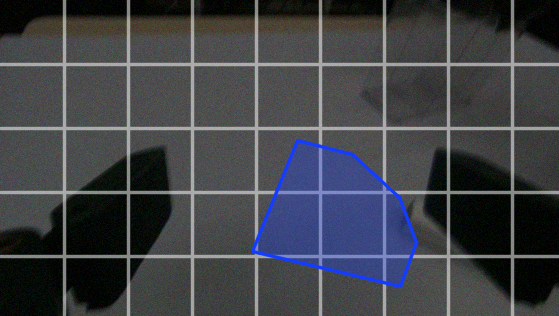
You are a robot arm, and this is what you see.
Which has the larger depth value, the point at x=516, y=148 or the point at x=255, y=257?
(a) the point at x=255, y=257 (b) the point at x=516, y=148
(b) the point at x=516, y=148
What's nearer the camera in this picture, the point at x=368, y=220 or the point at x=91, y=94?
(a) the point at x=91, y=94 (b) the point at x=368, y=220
(b) the point at x=368, y=220
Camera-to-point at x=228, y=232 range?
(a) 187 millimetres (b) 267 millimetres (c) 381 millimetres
(a) 187 millimetres
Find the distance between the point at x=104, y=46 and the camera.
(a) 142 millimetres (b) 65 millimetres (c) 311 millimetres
(c) 311 millimetres
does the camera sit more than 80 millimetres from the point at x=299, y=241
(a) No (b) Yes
(b) Yes
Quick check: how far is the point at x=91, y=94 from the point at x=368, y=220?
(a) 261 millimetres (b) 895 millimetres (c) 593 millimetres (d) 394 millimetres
(a) 261 millimetres
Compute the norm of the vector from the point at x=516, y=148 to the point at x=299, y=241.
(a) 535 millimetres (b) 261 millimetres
(b) 261 millimetres
